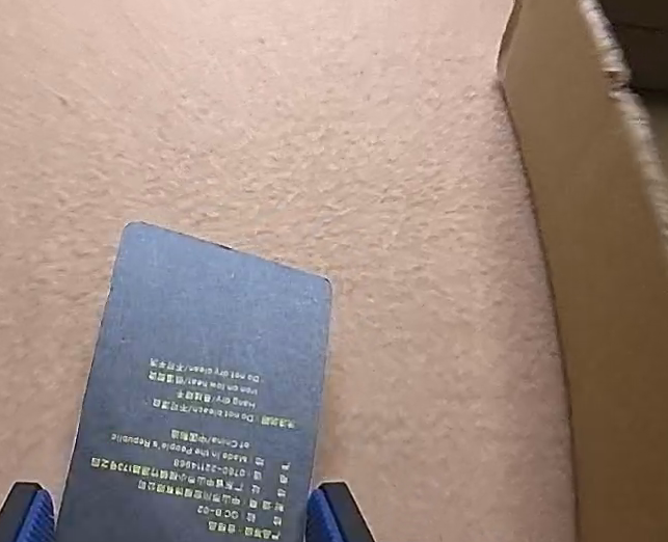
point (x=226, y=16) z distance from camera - 8 inches.
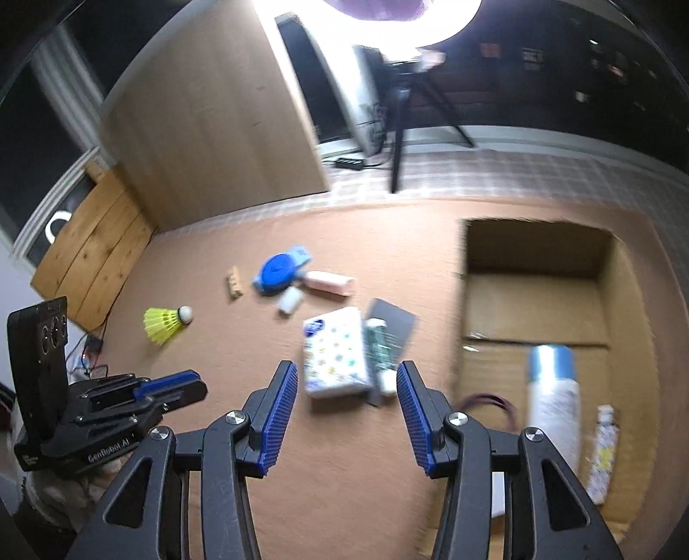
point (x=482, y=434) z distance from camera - 3 inches.
